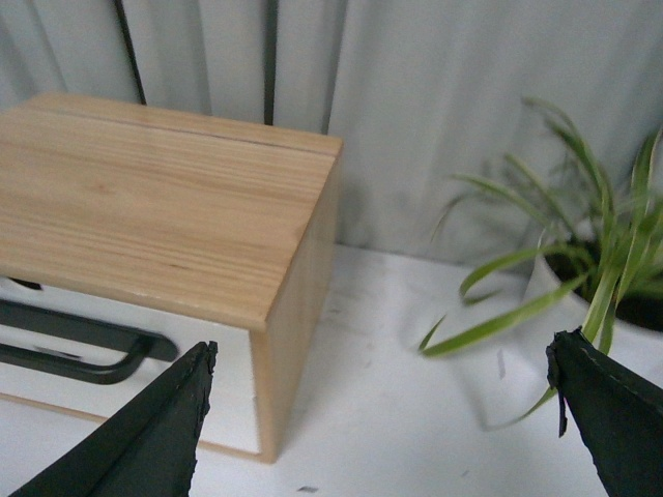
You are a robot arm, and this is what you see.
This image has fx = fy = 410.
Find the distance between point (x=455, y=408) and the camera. 433 mm
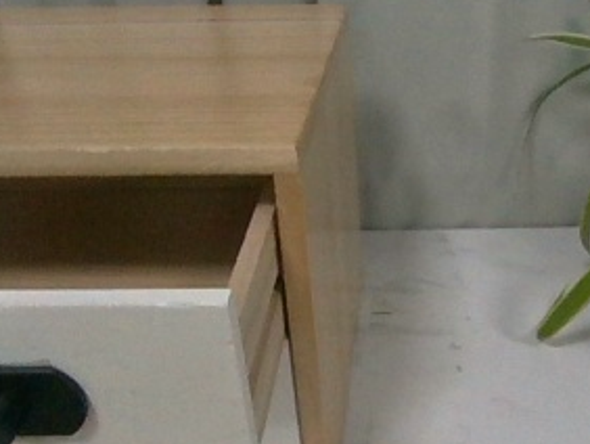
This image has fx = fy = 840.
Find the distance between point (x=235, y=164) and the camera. 338 mm
